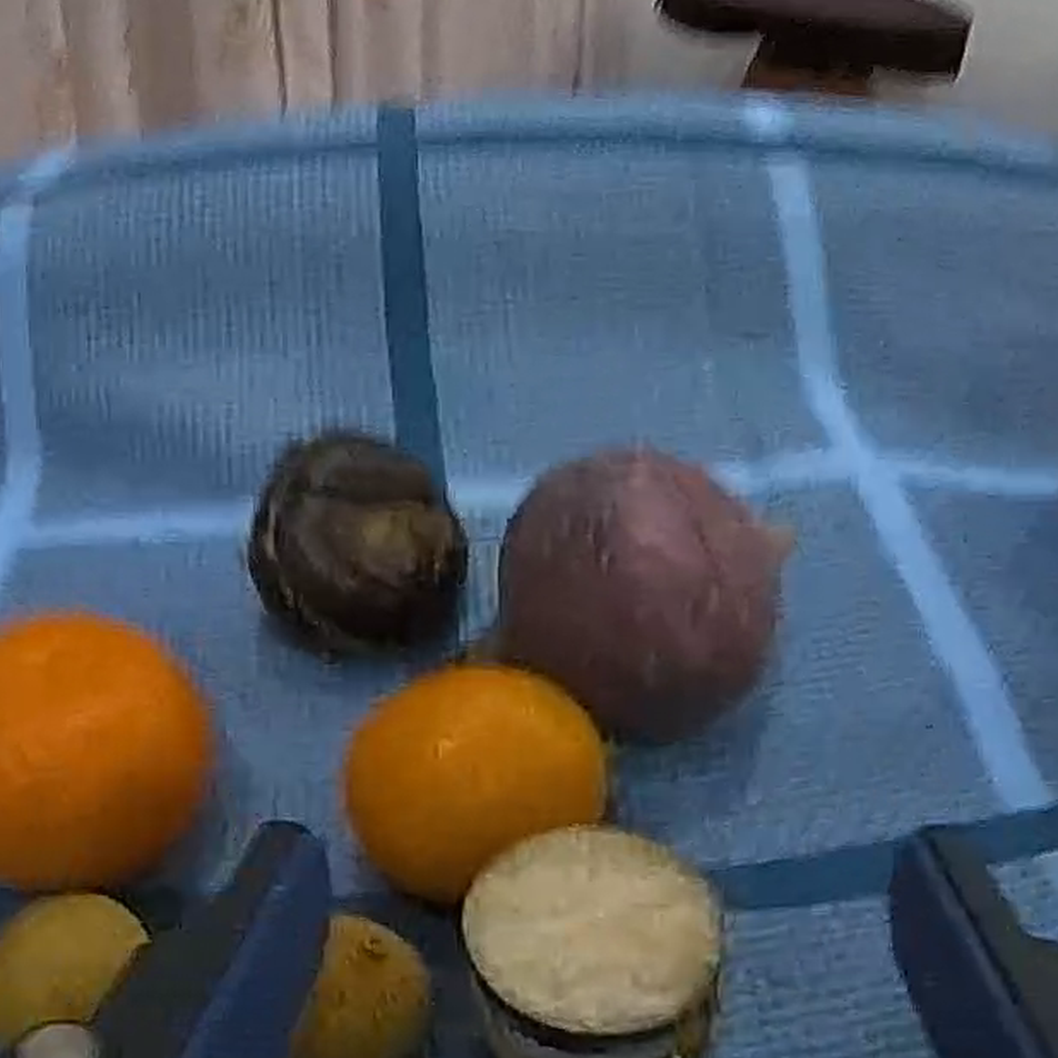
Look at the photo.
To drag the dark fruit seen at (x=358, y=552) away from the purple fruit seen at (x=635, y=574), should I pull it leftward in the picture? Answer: Yes
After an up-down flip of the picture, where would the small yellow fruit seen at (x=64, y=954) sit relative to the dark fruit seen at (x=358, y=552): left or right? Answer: Left
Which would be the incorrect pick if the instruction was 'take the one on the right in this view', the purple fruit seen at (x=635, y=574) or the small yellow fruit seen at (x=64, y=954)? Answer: The small yellow fruit
